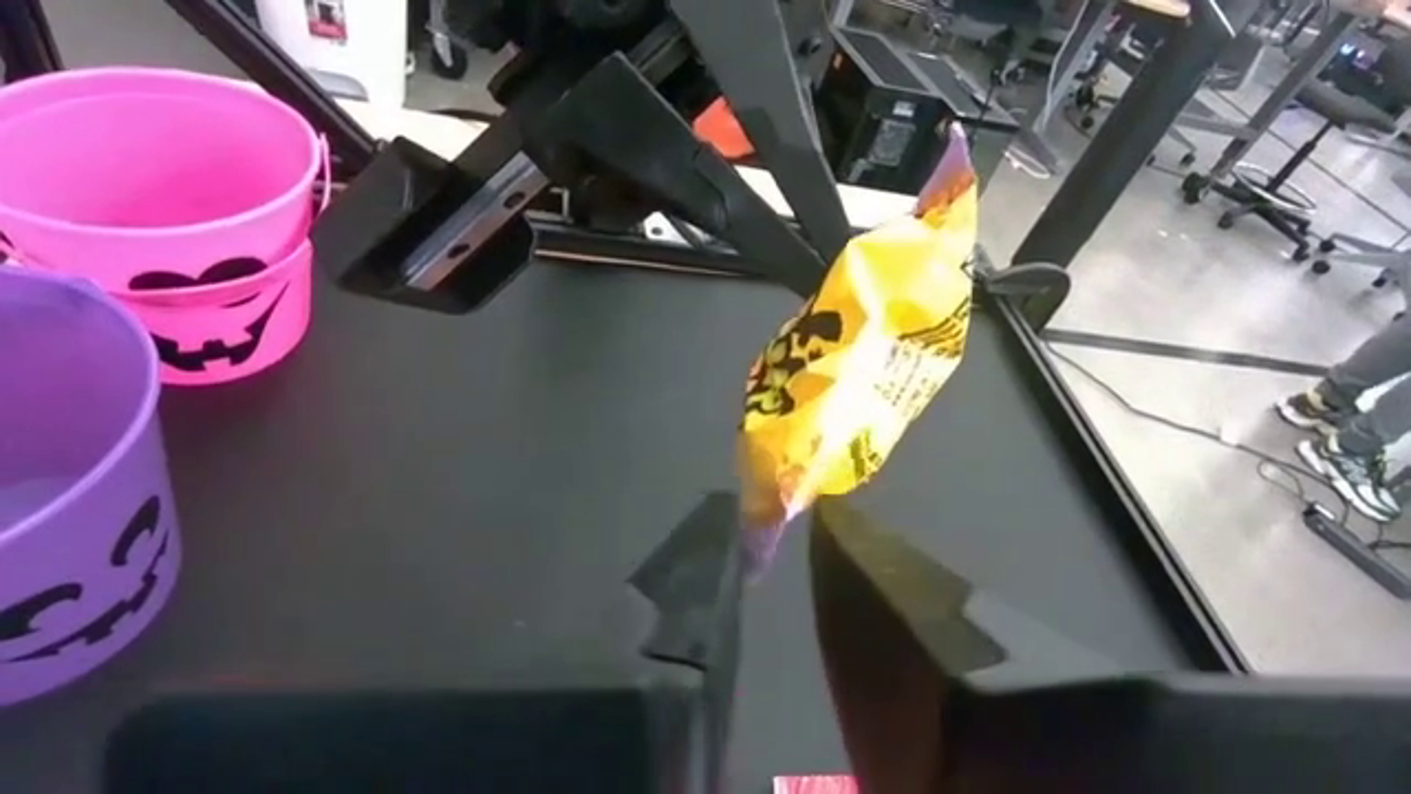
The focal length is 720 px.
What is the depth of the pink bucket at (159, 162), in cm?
38.4
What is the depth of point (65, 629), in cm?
26.1
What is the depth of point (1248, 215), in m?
3.605
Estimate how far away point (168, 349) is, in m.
0.366
